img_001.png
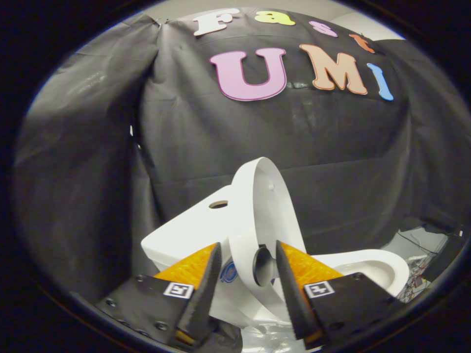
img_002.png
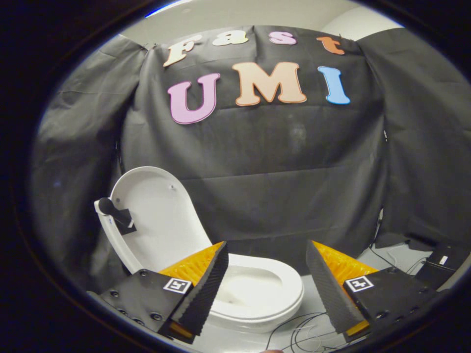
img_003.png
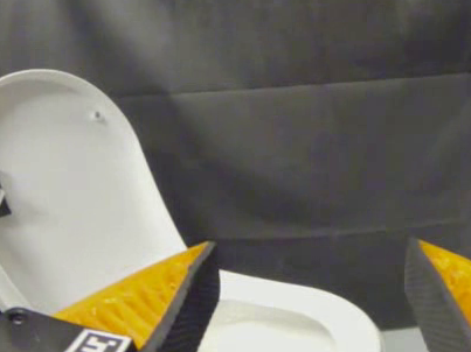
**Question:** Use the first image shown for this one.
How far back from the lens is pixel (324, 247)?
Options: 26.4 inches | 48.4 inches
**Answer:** 26.4 inches

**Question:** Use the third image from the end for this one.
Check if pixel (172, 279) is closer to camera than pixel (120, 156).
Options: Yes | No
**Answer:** Yes

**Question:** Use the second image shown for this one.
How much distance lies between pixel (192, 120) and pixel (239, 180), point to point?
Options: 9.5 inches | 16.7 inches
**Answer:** 16.7 inches

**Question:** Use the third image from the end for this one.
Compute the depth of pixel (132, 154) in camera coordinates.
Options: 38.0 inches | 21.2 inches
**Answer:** 21.2 inches

